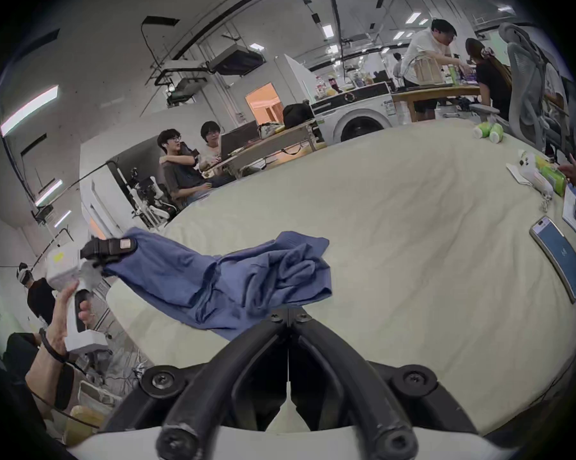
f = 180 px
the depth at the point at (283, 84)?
Approx. 183 in
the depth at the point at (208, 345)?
Approx. 9 in
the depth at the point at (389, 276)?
Approx. 8 in
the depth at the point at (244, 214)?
Approx. 23 in
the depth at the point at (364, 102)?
Approx. 38 in
